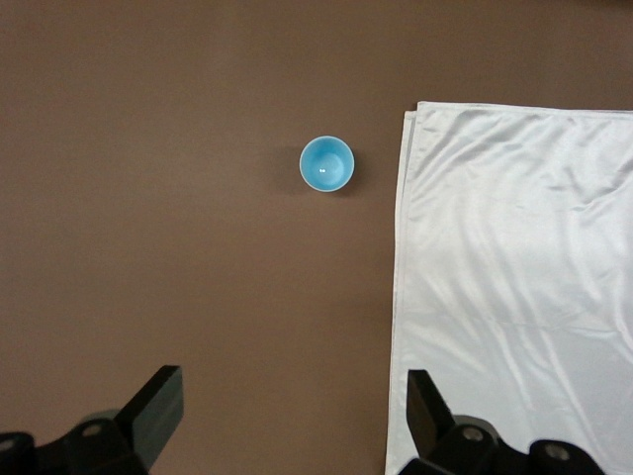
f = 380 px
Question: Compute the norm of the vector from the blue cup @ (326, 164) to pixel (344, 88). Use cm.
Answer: Around 12.6 cm.

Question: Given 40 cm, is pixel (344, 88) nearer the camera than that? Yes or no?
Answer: No.

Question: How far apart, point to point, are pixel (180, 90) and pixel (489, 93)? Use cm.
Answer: Straight line: 49.4 cm.

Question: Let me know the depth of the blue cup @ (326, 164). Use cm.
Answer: 60.5 cm, roughly.

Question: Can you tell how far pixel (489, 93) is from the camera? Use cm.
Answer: Estimated at 59.8 cm.

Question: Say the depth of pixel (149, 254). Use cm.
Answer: Around 64.7 cm.

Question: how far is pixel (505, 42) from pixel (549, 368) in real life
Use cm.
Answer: Straight line: 53.1 cm.

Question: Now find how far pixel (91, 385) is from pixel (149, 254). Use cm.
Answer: 26.0 cm or so.

